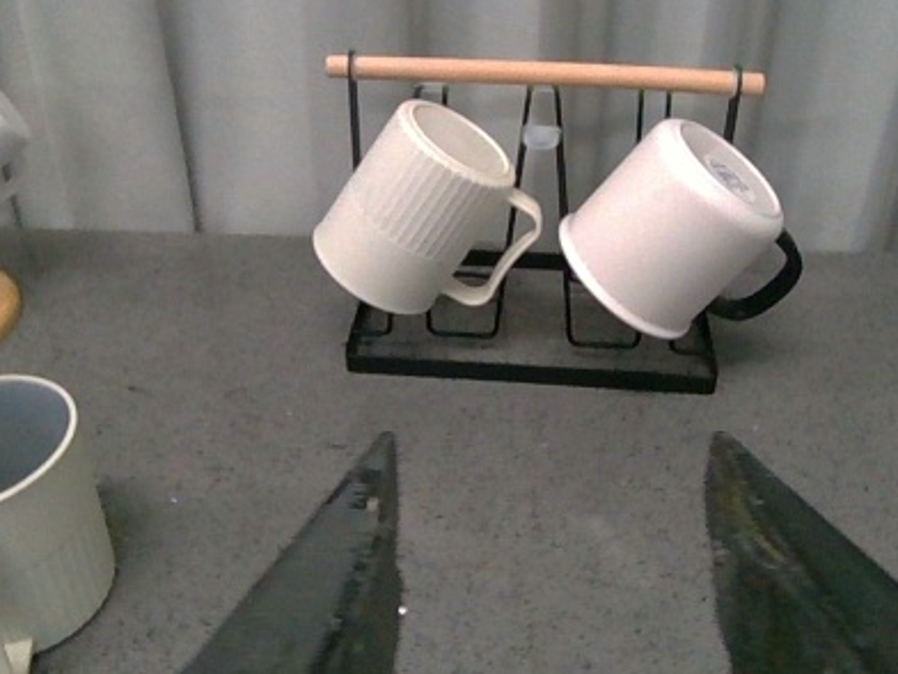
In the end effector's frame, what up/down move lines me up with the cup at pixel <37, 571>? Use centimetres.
22.7 centimetres down
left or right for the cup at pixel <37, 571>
left
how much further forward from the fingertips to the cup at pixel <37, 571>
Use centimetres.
17.7 centimetres
